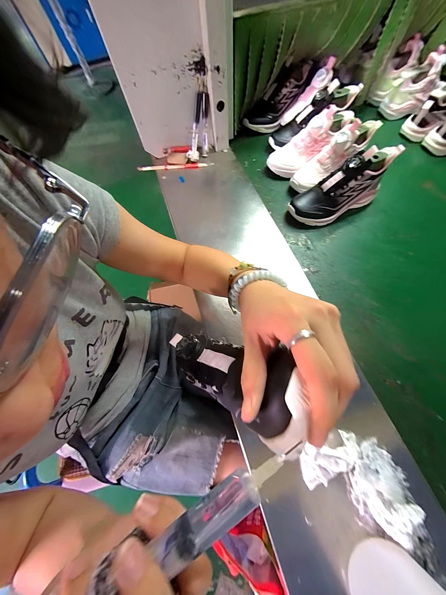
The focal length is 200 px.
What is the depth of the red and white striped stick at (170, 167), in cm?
58.8
